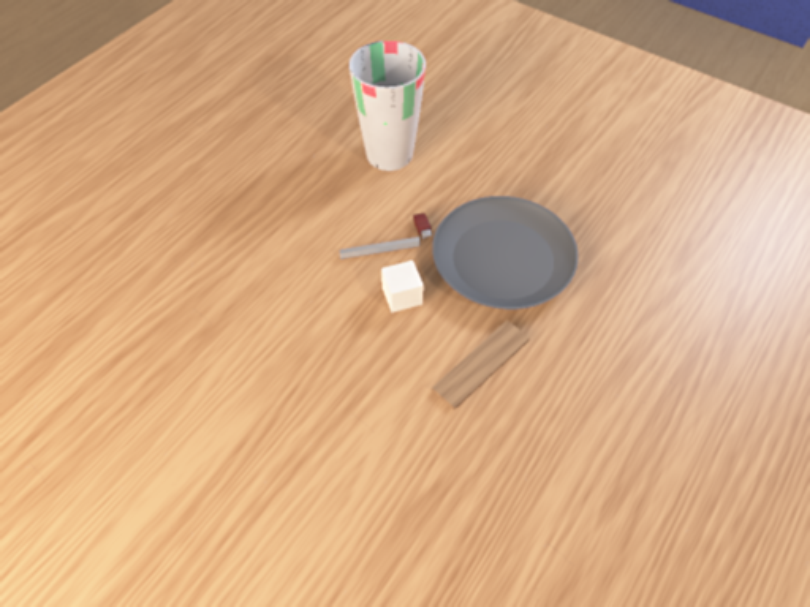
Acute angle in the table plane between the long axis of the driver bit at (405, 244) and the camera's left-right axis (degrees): 12
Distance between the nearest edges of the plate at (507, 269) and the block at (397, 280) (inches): 0.8
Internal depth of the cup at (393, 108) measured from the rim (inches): 4.0
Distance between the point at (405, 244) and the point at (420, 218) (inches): 1.3
